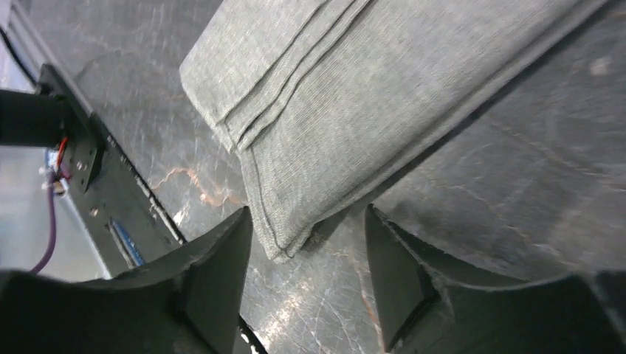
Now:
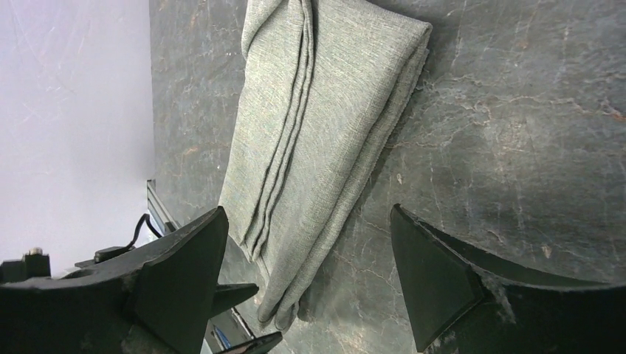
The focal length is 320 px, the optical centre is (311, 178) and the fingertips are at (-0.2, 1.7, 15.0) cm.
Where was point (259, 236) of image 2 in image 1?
[261, 115]
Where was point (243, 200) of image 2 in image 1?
[241, 58]
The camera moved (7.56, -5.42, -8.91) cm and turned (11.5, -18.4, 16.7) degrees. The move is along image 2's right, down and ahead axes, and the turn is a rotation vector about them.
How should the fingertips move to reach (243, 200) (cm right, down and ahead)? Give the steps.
Same point in image 1: (241, 58)
Lens distortion: small
Without the rotation = (241, 58) rotated by (-11.5, 18.4, -16.7) degrees = (325, 138)
Shift in x = 325 - 243 = 82 px
Pixels from centre = 325 - 311 = 14 px
Depth = (focal length · move right - pixels from centre · move ahead) / shift = (320 · 7.56 - 14 · (-8.91)) / 82 = (2419.2 - (-124.74)) / 82 = 2543.94 / 82 = 31.0 cm
Right of the camera = (x - centre x) · depth / focal length = (243 - 311) · 31.0 / 320 = -6.6 cm
Down from the camera = (y - centre y) · depth / focal length = (200 - 178) · 31.0 / 320 = 2.1 cm
Offset = (right, down, depth) - fingertips = (-6.6, 2.1, 31.0) - (-0.2, 1.7, 15.0) = (-6.4, 0.4, 16.0) cm
Between the fingers? no
